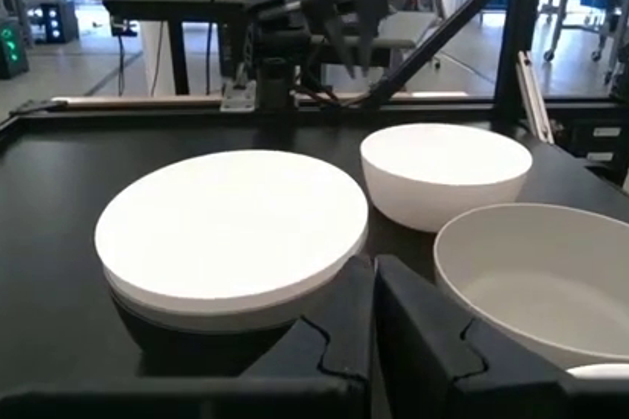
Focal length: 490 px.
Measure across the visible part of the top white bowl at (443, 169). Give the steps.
Actual size ≈ 13.4 cm
Opposite edges: (366, 177), (524, 177)
Size in the image = 524 - 366 = 158 px
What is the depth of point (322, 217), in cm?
29.4
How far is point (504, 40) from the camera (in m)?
0.74
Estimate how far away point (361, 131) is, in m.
0.70
